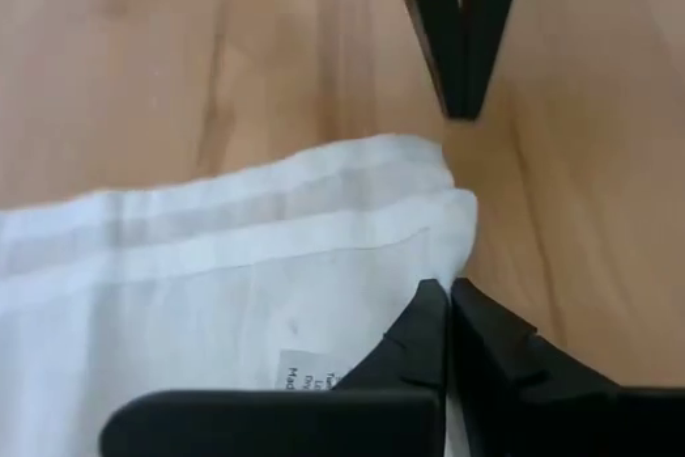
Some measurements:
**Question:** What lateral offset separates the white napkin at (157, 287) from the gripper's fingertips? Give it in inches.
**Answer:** Best guess: 3.5 in left.

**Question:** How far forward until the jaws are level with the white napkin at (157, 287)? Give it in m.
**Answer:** 0.025 m in the pointing direction.

